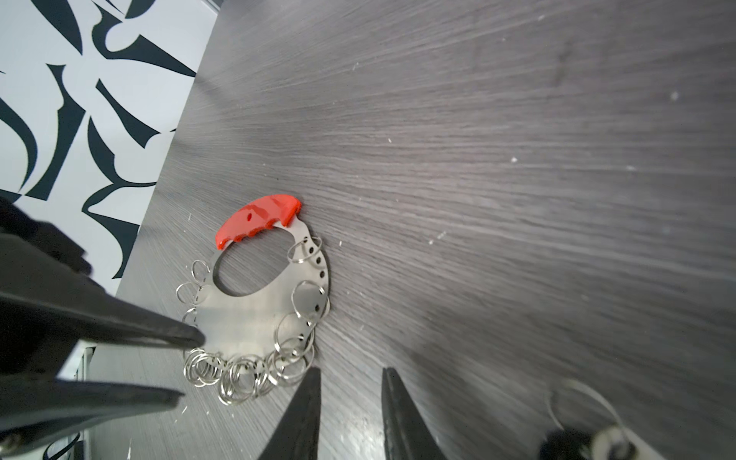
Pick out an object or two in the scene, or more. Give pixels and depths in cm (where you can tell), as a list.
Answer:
- key (566, 444): 7.6 cm
- keyring (259, 306)

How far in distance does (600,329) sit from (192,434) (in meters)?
0.269

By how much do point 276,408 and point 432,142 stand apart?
0.547 feet

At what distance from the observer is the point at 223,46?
1.406 ft

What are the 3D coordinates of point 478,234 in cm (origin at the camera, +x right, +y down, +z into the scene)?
(5.3, 0.0, 10.6)

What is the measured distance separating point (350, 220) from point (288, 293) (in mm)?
63

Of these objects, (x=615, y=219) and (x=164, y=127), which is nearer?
(x=615, y=219)

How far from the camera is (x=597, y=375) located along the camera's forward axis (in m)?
0.076

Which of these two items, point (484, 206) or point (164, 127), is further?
point (164, 127)

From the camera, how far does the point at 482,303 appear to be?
99 mm

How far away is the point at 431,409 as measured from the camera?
3.99 inches

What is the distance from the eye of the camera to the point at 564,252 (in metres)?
0.088

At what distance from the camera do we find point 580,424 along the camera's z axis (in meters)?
0.075

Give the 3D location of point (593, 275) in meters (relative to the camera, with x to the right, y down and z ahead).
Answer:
(0.077, 0.012, 0.082)

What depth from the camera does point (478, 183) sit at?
0.365ft

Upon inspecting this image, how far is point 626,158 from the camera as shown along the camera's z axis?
84 millimetres

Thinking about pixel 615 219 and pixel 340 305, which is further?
pixel 340 305
